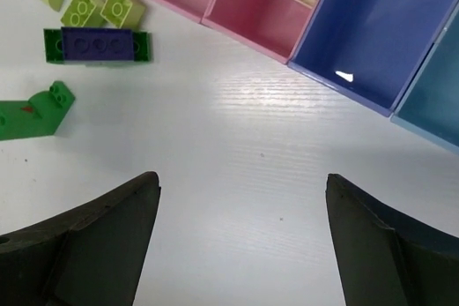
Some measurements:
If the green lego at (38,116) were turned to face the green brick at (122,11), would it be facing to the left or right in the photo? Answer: right
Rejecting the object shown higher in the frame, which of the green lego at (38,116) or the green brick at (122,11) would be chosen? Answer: the green lego
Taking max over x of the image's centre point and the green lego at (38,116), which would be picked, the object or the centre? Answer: the centre
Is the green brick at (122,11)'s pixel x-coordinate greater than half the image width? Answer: no
